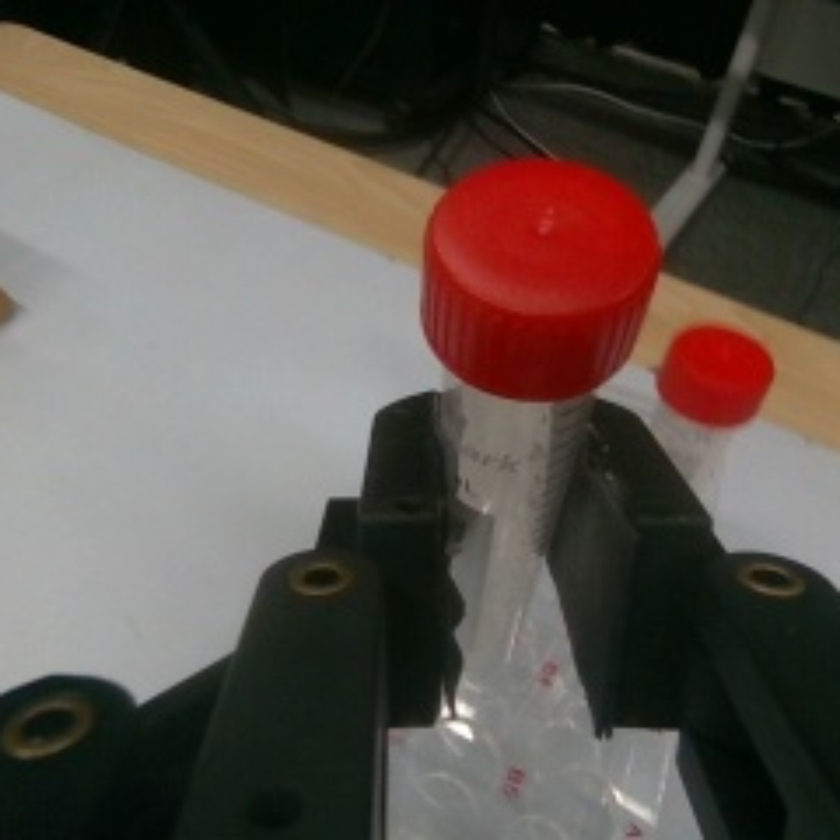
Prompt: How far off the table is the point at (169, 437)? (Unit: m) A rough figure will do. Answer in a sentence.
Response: It's 0.00 meters up.

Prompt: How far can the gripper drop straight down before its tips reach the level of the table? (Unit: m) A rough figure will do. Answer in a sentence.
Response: The tips are 0.14 meters up.

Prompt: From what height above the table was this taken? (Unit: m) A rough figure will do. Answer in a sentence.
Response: It's 0.23 meters up.

